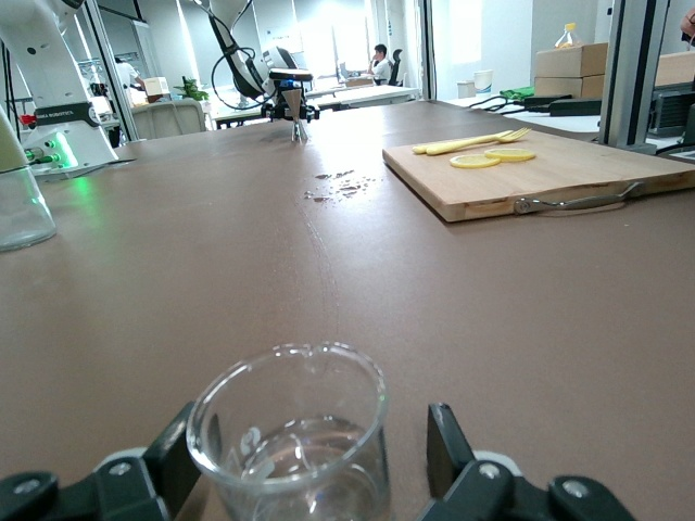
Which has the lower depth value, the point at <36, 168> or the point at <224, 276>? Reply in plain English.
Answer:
The nearer to the camera, of the point at <36, 168> and the point at <224, 276>, is the point at <224, 276>.
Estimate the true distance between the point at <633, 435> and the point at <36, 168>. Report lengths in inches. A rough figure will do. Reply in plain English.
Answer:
The segment joining the point at <633, 435> and the point at <36, 168> has a length of 46 inches.
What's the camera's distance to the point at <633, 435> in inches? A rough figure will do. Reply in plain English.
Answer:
The point at <633, 435> is at a depth of 6 inches.
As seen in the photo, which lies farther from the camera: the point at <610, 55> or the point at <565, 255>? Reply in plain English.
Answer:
Of the two, the point at <610, 55> and the point at <565, 255>, the farther is the point at <610, 55>.
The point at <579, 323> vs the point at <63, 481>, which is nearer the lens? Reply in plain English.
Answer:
Weighing the point at <579, 323> against the point at <63, 481> for camera distance, the nearer is the point at <63, 481>.
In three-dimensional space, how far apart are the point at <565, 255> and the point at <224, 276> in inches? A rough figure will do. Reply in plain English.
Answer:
Between the point at <565, 255> and the point at <224, 276>, the distance is 10 inches.
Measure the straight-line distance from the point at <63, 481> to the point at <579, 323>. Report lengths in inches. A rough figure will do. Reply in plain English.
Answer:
In the real scene, the point at <63, 481> and the point at <579, 323> are separated by 9 inches, point to point.
